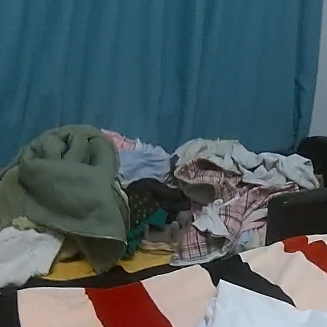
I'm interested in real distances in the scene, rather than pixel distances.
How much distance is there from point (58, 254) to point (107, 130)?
24.78 inches

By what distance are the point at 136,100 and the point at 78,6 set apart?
1.513 feet

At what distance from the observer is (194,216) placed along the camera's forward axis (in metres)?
1.360

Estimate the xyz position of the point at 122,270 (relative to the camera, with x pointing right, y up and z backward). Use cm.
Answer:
(-12.3, -29.9, -122.0)

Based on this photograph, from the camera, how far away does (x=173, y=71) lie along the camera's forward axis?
1.830 m

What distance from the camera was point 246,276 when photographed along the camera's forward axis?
2.371 feet

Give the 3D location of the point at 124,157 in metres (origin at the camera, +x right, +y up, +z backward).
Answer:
(-0.140, 0.026, -1.563)

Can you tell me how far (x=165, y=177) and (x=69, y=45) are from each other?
63.7 cm

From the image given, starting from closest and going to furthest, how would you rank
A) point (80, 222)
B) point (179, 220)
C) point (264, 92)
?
point (80, 222) → point (179, 220) → point (264, 92)

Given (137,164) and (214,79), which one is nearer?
(137,164)

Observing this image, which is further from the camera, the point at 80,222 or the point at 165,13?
the point at 165,13

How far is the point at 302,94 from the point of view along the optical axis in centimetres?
209.4

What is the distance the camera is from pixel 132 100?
1.771m

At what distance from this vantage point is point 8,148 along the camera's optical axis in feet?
5.186

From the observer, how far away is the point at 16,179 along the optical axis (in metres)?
1.260

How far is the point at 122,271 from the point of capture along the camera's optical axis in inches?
48.02

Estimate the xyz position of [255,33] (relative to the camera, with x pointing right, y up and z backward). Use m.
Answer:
(0.392, 0.611, -1.933)

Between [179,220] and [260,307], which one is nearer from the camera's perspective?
[260,307]

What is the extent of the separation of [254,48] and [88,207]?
46.57 inches

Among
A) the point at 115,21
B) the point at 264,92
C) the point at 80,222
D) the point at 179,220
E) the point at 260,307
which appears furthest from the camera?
the point at 264,92

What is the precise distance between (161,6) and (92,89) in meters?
0.438

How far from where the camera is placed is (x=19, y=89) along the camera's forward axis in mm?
1569

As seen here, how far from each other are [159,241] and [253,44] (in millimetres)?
1068
